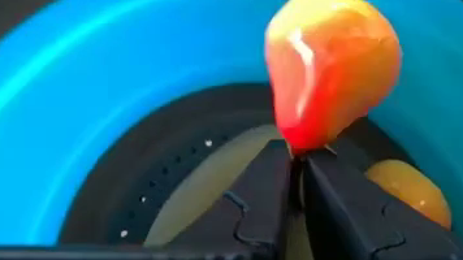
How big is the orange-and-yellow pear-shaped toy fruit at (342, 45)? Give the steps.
True size ≈ 3.2 cm
Edge pixels: (274, 98), (381, 15)
Size in pixels = √((381 - 274)² + (98 - 15)²) = 135 px
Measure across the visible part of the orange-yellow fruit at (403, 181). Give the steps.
True size ≈ 2.8 cm
Edge pixels: (375, 164), (449, 210)
Size in pixels = √((449 - 375)² + (210 - 164)²) = 87 px
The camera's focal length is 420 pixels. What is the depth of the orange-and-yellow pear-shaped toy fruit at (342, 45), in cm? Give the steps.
Distance from the camera = focal length · true size / size in pixels = 420 · 3.2 / 135 = 10.0 cm
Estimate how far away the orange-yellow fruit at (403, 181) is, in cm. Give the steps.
Distance from the camera = focal length · true size / size in pixels = 420 · 2.8 / 87 = 13.5 cm
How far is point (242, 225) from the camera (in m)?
0.064
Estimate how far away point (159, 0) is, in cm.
12.4
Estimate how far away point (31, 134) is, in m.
0.115
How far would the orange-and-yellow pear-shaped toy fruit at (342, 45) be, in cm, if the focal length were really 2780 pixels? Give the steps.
Distance from the camera = focal length · true size / size in pixels = 2780 · 3.2 / 135 = 65.9 cm
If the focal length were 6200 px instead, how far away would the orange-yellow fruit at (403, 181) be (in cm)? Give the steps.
Distance from the camera = focal length · true size / size in pixels = 6200 · 2.8 / 87 = 199.5 cm
